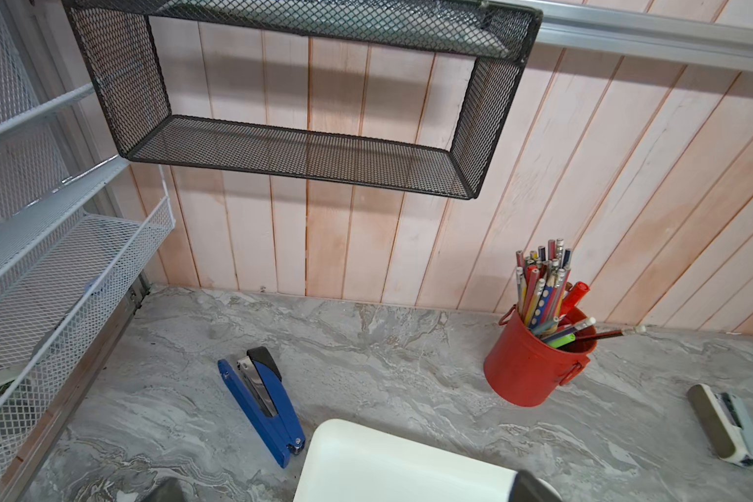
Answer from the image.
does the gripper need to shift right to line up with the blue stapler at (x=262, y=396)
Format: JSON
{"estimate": false}
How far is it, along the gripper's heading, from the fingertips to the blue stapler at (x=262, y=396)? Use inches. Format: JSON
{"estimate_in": 9.7}
